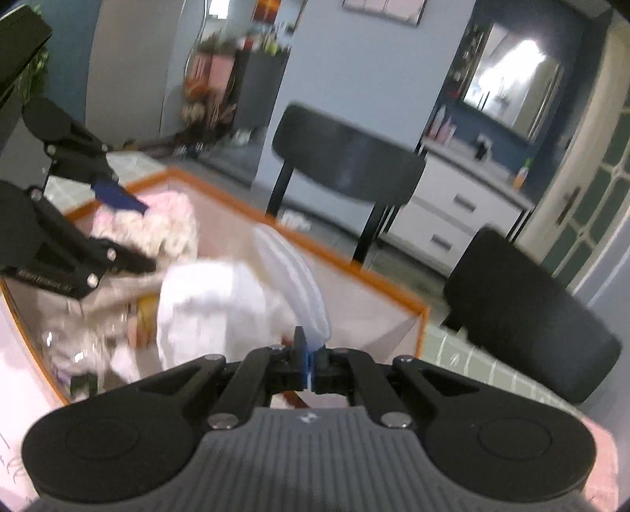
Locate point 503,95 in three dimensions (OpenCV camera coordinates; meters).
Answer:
(1.334, -1.171, 1.466)

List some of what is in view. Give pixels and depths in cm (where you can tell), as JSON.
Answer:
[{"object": "white cloth", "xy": [213, 307], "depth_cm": 14.3}, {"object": "toy", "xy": [158, 225]}]

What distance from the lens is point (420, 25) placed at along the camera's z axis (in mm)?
1096

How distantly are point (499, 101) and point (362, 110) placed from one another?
1.043m

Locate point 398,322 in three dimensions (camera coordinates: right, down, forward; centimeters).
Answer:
(7.3, 4.8, 23.5)

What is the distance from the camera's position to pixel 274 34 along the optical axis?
8.625 ft

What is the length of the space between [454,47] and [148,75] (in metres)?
2.272

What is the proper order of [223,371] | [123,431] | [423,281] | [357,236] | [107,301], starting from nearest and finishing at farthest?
[123,431]
[223,371]
[107,301]
[357,236]
[423,281]

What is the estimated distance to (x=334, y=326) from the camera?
26.6cm

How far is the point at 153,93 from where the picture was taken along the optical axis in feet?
6.433

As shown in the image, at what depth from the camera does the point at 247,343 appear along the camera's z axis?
0.142m

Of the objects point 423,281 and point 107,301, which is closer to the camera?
point 107,301

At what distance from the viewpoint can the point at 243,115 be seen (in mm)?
2724

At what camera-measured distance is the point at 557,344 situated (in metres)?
0.379

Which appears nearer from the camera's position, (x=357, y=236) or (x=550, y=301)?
(x=550, y=301)

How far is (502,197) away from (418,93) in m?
0.764

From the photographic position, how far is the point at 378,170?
28.77 inches

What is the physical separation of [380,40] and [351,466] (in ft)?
5.847
